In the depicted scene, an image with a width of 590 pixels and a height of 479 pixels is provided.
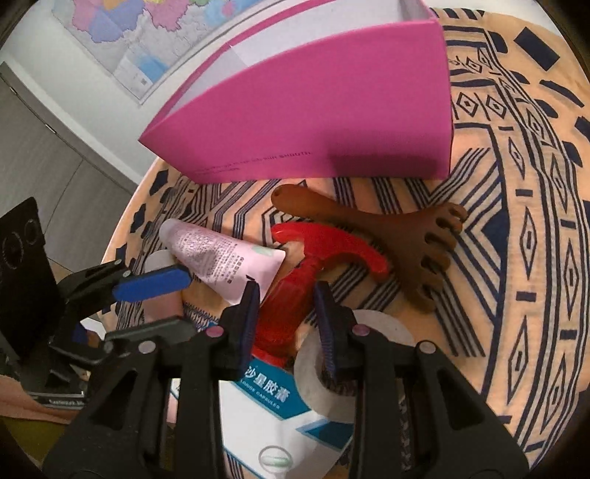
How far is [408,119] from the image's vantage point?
0.095 meters

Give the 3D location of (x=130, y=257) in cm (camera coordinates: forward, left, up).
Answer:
(30.6, 25.4, -4.3)

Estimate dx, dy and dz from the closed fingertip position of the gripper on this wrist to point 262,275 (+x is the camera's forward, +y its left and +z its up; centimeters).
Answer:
(2.3, 1.7, 0.7)

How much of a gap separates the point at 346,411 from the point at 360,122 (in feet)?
0.481

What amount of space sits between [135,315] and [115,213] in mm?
1248

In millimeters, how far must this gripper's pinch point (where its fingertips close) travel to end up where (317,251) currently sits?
30

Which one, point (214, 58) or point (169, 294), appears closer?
point (169, 294)

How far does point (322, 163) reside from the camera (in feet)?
0.530

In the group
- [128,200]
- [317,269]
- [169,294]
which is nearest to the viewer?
[317,269]

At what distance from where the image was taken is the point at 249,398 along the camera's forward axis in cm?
9.8

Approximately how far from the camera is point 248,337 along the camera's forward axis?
8.1cm

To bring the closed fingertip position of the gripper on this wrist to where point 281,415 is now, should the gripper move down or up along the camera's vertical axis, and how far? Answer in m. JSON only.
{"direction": "down", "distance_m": 0.057}

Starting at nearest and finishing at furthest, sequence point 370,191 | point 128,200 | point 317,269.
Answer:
1. point 317,269
2. point 370,191
3. point 128,200

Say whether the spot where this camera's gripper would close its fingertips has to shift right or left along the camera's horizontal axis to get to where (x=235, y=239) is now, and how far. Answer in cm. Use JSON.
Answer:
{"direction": "left", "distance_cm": 4.2}

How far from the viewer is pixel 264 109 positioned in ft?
0.407

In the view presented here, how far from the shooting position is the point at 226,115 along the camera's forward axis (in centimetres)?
13.8

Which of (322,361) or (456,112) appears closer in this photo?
(322,361)

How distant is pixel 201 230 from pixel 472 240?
0.688 ft

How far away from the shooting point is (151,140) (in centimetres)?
20.0

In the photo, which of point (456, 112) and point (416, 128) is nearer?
point (416, 128)

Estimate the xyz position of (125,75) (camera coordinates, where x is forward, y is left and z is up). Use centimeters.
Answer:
(43.2, 48.9, 47.5)

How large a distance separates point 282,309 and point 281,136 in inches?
4.35

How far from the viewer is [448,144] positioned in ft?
0.315

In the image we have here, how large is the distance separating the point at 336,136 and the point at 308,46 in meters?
0.062

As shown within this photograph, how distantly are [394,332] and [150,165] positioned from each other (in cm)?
127.1

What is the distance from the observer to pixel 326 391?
0.084 meters

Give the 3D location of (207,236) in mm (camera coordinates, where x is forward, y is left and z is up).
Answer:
(187, 68, -4)
